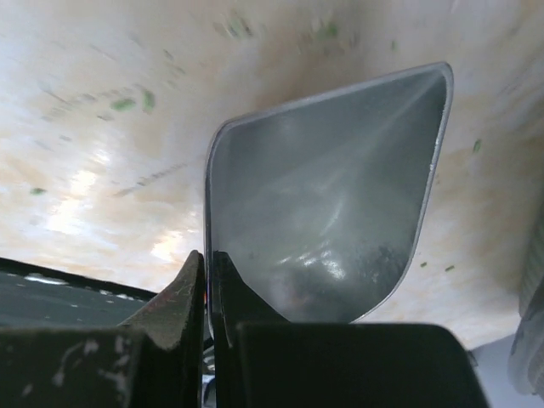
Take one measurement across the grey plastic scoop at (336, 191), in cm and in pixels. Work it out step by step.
Actual size: about 9.3 cm
Endpoints: (206, 190), (427, 193)
Apparent size = sqrt((427 - 206)^2 + (193 - 190)^2) = 221 px
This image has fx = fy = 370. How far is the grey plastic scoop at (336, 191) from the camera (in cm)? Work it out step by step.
Depth = focal length * actual size / apparent size = 370 * 9.3 / 221 = 15.6 cm
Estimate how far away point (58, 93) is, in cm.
10.7
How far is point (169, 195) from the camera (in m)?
0.147
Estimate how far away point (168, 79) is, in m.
0.108
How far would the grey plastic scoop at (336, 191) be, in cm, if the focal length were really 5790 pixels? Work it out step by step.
Depth = focal length * actual size / apparent size = 5790 * 9.3 / 221 = 243.7 cm
